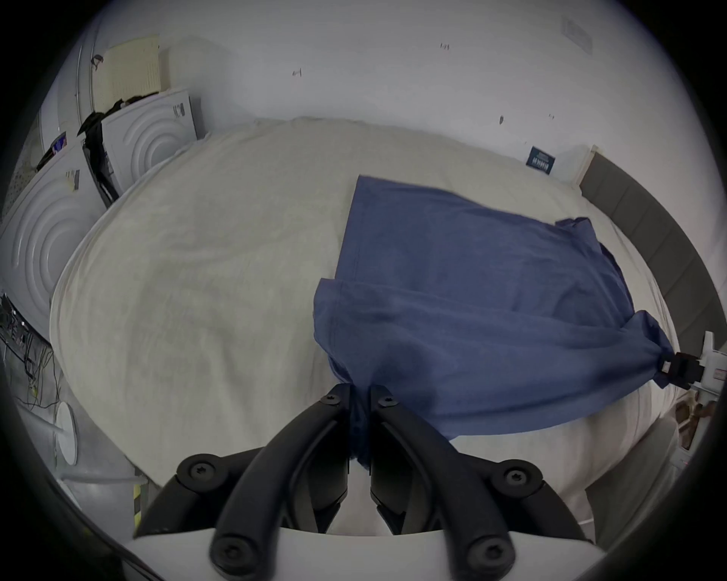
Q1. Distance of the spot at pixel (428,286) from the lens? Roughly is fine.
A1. 205 mm

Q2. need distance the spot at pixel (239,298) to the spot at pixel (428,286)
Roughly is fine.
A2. 182 mm

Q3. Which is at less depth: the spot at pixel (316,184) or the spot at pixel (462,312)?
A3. the spot at pixel (462,312)

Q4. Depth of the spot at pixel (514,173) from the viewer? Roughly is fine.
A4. 546 mm

